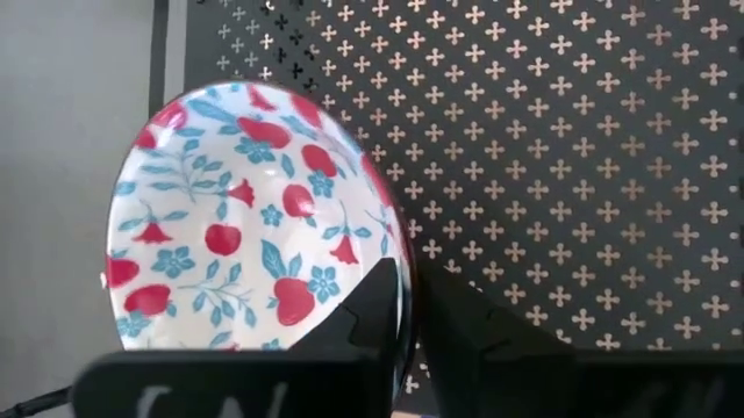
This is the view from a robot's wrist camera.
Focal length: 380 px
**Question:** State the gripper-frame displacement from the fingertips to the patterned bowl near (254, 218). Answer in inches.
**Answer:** The fingertips need to go 2.3 inches left, 0.0 inches up and 1.8 inches forward.

